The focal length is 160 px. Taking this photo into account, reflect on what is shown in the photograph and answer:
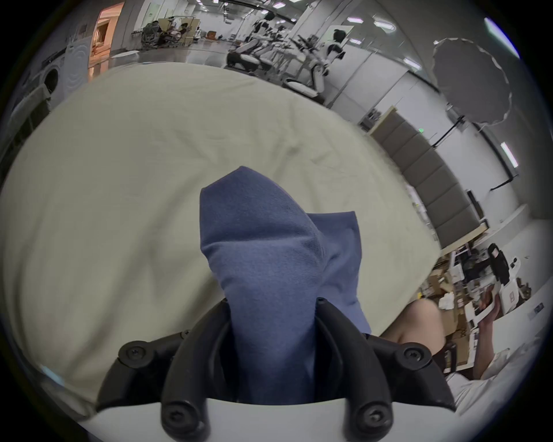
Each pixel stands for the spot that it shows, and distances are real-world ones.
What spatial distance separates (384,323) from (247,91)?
76.3cm

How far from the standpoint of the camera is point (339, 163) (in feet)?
1.416

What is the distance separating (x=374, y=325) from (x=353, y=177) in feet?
1.226

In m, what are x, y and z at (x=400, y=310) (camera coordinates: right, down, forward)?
(0.259, 0.186, 0.245)

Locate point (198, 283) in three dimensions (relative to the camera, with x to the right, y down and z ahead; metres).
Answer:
(-0.076, 0.060, 0.140)

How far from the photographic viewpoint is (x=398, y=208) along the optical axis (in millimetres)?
519

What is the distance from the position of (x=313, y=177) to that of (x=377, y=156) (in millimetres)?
750

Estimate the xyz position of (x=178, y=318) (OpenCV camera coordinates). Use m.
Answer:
(-0.090, 0.089, 0.114)

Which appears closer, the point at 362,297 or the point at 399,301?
the point at 362,297

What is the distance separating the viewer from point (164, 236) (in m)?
0.145

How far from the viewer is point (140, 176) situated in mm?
160

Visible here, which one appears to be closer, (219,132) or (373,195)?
(219,132)

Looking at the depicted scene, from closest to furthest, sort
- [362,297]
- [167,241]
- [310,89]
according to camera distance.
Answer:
[167,241]
[362,297]
[310,89]

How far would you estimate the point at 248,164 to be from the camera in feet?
0.830

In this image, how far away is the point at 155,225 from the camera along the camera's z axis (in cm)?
14.6

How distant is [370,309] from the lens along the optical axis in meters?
0.214

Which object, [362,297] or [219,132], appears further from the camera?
[219,132]

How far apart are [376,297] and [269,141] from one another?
369 mm

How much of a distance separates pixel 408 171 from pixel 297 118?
1005mm

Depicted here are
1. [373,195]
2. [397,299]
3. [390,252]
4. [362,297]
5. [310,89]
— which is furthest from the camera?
[310,89]

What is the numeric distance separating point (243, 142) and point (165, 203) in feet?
0.609

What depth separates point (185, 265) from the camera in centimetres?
14.3

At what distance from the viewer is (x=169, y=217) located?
0.157 meters
